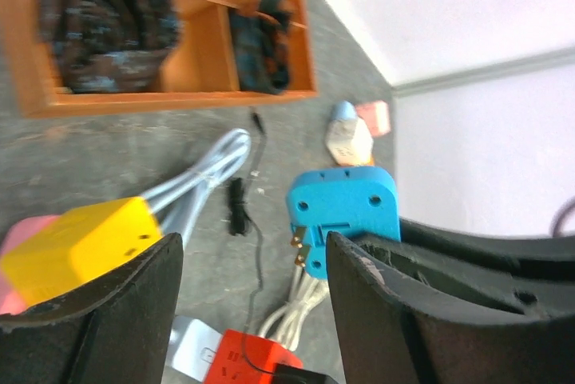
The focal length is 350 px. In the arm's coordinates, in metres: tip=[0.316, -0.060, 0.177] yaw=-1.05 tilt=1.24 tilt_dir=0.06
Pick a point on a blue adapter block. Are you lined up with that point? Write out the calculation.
Blue adapter block: pixel (342, 199)
Where the gripper would land if it went straight down: (74, 237)
Error right in the picture ~ 0.044 m
Error up in the picture ~ 0.018 m
Picture right, in the arm's axes = (cos(yaw), sin(yaw)) = (cos(-1.05), sin(-1.05)) = (0.498, -0.867)
Picture up, in the arm's axes = (-sin(yaw), cos(yaw)) = (0.867, 0.498)
Move = error right * picture right + error up * picture up = 0.044 * (0.498, -0.867) + 0.018 * (0.867, 0.498) = (0.038, -0.029) m
Goal = tip + move = (0.316, -0.060) + (0.038, -0.029) = (0.354, -0.089) m
Length of the move = sqrt(0.038**2 + (-0.029)**2) = 0.048 m
Lined up (within 0.02 m)? 0.048 >= 0.02, so no
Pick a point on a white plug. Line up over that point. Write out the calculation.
White plug: pixel (349, 140)
Where the gripper would land if it went straight down: (74, 237)
Error right in the picture ~ 0.401 m
Error up in the picture ~ 0.153 m
Picture right, in the arm's axes = (cos(yaw), sin(yaw)) = (cos(-1.05), sin(-1.05)) = (0.498, -0.867)
Picture up, in the arm's axes = (-sin(yaw), cos(yaw)) = (0.867, 0.498)
Move = error right * picture right + error up * picture up = 0.401 * (0.498, -0.867) + 0.153 * (0.867, 0.498) = (0.332, -0.271) m
Goal = tip + move = (0.316, -0.060) + (0.332, -0.271) = (0.648, -0.331) m
Length of the move = sqrt(0.332**2 + (-0.271)**2) = 0.429 m
Lined up before moving (within 0.02 m)? 0.429 >= 0.02, so no
